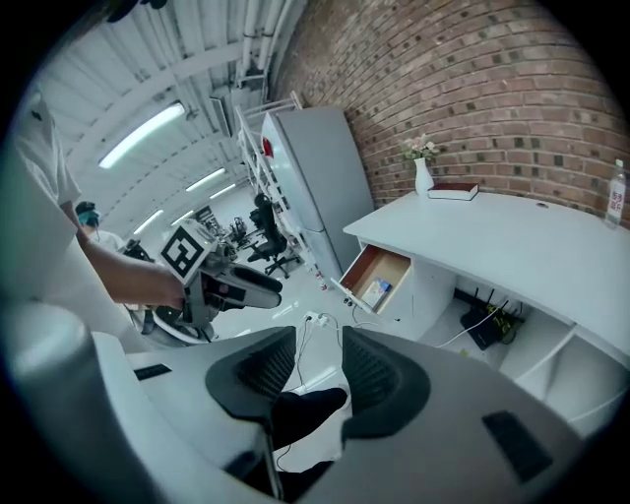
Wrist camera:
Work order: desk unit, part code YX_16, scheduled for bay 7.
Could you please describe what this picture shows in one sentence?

A fisheye view past a gripper's two dark fingers shows a room with a brick wall, a white desk with a drawer pulled out, a vase of flowers, a tall grey cabinet-like unit, and a person on the left holding a device with a black-and-white marker.

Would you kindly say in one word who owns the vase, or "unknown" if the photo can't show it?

Unknown

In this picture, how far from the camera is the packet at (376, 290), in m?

approximately 0.68 m

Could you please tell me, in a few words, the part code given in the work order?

YX_16

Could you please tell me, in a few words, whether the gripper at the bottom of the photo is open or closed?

It is open

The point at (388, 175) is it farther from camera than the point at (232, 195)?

no

